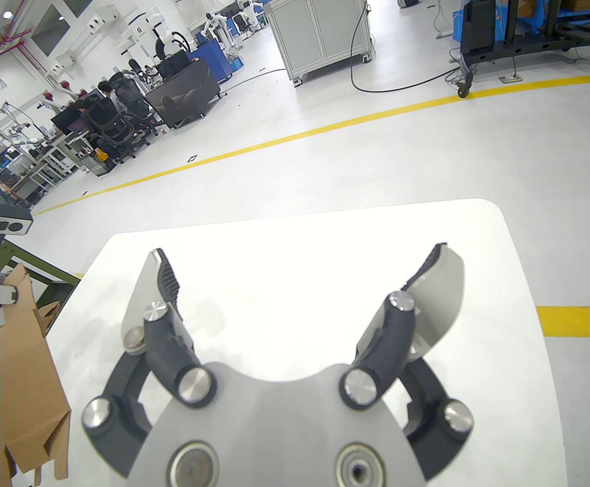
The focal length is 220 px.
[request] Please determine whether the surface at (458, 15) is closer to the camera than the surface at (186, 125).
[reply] Yes
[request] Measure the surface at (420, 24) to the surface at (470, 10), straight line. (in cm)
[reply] 188 centimeters
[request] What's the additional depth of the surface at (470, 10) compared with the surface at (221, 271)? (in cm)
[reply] 74 centimeters
